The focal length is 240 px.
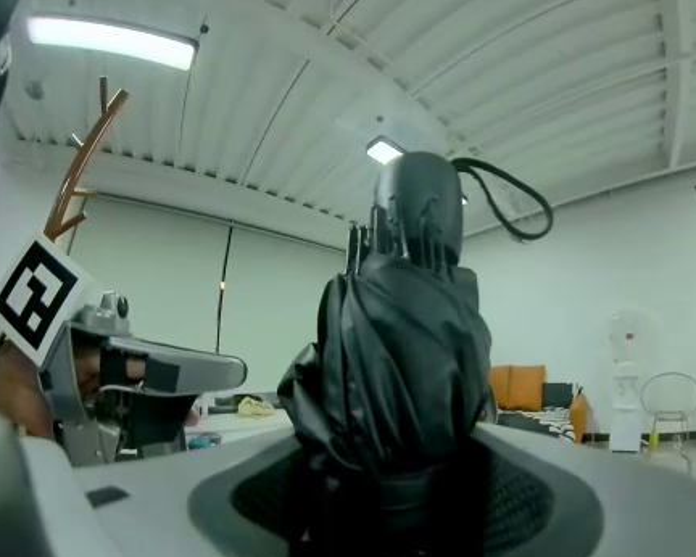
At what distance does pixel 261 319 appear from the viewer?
283.1 cm

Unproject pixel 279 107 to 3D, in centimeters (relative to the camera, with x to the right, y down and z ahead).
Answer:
(-57.5, -135.4, 175.1)

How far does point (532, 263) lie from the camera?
2.422 meters

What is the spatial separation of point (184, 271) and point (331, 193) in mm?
1859

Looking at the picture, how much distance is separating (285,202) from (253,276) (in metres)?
0.995

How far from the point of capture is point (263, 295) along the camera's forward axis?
2913 mm

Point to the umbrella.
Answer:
(405, 329)

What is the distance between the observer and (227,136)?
6.616ft

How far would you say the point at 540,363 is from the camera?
210.2 centimetres

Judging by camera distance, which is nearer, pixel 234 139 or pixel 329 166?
pixel 234 139

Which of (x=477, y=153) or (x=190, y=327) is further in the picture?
(x=190, y=327)

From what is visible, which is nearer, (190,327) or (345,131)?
(345,131)

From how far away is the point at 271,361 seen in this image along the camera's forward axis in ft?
9.085

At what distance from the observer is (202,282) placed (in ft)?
8.433

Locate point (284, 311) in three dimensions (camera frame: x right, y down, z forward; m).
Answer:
(-0.795, 0.400, 3.005)

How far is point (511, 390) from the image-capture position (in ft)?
7.240

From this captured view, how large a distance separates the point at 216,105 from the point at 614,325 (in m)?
4.062

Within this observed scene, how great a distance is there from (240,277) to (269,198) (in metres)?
1.004
